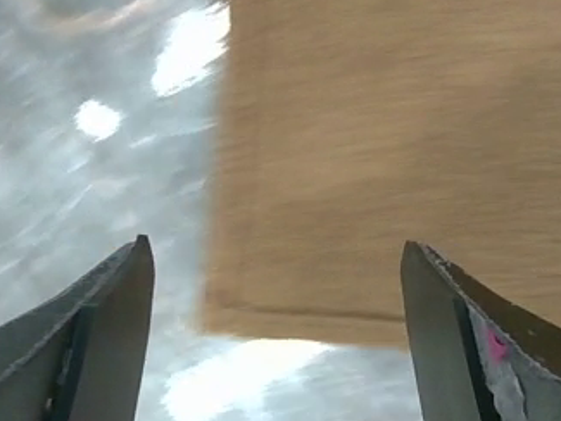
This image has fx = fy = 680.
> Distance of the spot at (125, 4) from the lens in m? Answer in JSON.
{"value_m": 0.204}
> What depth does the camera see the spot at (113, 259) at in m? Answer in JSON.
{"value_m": 0.137}
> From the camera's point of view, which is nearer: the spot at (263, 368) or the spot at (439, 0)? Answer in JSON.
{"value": "spot at (439, 0)"}
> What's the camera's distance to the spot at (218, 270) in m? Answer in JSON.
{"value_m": 0.217}
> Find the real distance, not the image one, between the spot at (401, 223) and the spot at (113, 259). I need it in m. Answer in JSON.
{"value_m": 0.093}
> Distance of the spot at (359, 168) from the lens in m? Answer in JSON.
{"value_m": 0.198}
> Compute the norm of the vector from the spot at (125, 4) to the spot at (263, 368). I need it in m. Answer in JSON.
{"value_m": 0.123}
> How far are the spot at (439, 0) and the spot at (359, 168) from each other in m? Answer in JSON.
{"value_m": 0.052}
